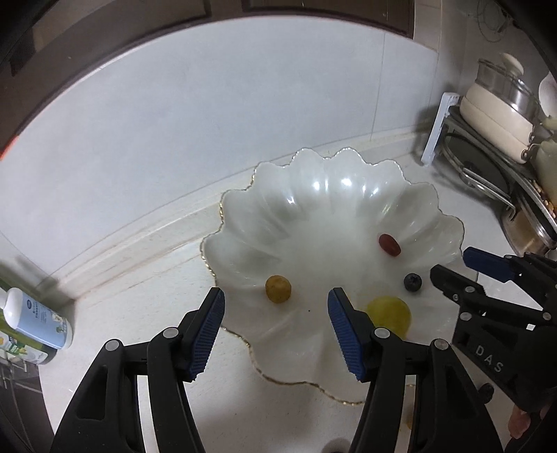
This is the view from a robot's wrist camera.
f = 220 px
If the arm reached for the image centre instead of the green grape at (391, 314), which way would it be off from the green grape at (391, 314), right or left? left
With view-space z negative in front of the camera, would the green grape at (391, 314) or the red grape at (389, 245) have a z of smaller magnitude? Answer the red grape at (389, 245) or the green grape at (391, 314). the green grape
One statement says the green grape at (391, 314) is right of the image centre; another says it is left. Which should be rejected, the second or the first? the second
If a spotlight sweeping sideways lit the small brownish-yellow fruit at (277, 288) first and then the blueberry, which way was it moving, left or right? right
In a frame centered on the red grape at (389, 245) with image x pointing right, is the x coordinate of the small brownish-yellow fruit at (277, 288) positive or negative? negative
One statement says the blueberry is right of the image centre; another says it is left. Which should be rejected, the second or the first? the second
